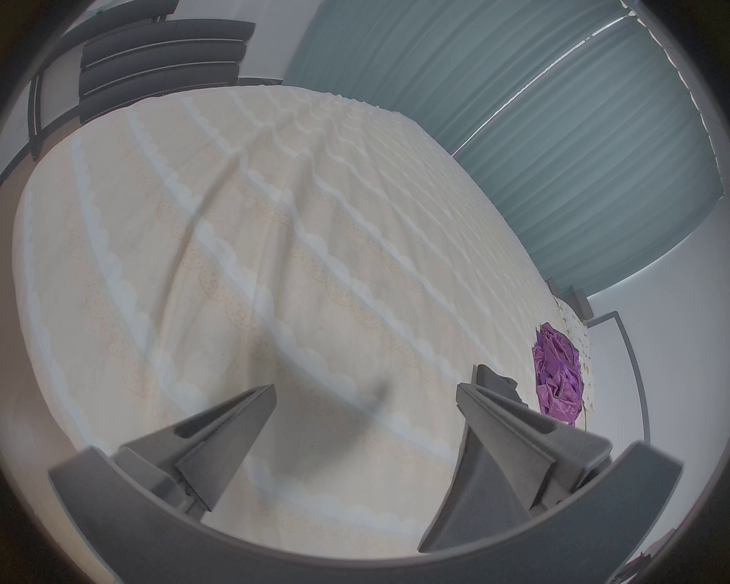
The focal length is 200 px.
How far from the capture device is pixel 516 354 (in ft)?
1.04

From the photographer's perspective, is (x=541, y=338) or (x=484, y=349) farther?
(x=541, y=338)

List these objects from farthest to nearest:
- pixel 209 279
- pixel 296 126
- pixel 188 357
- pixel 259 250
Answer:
1. pixel 296 126
2. pixel 259 250
3. pixel 209 279
4. pixel 188 357

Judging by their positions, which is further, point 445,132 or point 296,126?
point 445,132

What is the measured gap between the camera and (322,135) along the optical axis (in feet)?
0.82

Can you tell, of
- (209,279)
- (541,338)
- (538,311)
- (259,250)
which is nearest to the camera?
(209,279)

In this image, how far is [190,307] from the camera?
95 millimetres

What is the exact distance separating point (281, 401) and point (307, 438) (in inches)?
1.13

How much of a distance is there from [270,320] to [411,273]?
0.16m

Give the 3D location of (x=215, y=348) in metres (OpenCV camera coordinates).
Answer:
(-0.087, 0.033, 0.096)

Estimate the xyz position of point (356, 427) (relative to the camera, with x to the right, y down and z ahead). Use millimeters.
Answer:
(-6, 95, 121)

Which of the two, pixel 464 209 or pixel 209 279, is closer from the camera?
pixel 209 279

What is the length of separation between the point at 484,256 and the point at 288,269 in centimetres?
43.9

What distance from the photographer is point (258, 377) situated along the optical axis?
103mm

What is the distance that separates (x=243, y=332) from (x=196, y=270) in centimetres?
5.4

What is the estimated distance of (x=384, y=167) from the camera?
32.3 cm

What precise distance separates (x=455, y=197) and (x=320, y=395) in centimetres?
57.2

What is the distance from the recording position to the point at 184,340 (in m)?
0.09

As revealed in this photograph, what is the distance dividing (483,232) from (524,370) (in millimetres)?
384

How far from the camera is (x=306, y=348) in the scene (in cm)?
12.8

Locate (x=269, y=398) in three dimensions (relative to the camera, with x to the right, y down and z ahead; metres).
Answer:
(-0.048, 0.054, 0.087)

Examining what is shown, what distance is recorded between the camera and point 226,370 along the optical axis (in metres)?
0.09

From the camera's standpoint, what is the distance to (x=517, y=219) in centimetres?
120.0
